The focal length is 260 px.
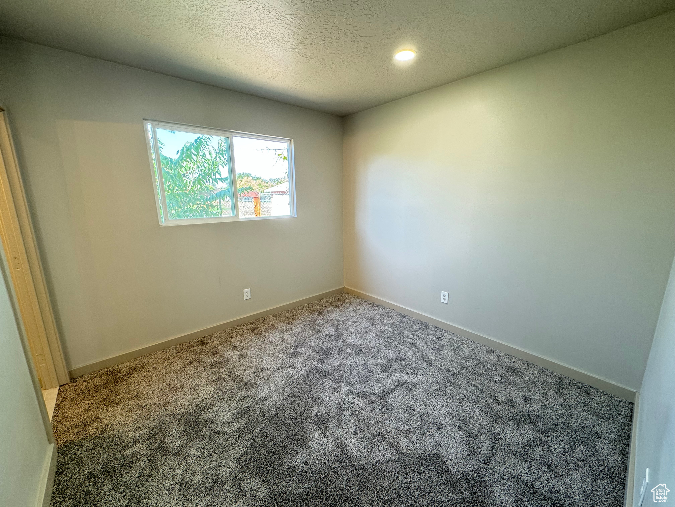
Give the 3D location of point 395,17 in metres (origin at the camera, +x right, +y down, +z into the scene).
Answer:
(0.34, -1.37, 1.54)

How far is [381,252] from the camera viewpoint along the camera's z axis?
11.2 ft

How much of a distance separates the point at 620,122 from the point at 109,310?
4.00 m

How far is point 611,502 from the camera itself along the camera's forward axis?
1.22 m

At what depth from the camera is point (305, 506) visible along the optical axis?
1.22 m

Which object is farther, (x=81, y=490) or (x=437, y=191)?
(x=437, y=191)

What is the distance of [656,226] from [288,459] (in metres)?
2.62

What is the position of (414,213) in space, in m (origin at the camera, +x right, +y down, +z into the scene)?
(0.86, -0.45, 2.97)

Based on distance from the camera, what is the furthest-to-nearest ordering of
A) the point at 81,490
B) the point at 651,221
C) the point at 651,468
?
the point at 651,221
the point at 81,490
the point at 651,468

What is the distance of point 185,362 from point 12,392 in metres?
1.24

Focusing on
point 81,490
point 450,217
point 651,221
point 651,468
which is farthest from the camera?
point 450,217

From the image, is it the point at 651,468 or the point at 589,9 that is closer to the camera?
the point at 651,468

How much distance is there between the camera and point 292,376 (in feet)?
7.00

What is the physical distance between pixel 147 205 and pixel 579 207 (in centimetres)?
342

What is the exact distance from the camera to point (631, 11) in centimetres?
150

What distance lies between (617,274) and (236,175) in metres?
3.30

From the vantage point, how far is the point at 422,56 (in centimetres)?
198

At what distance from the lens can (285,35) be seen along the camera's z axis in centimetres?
170

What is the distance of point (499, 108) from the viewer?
222cm

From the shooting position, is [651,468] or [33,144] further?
[33,144]

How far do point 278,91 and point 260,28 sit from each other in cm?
106

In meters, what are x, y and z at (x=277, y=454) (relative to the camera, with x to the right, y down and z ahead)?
(-0.33, 1.11, 1.47)

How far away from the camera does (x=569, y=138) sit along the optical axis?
192 cm
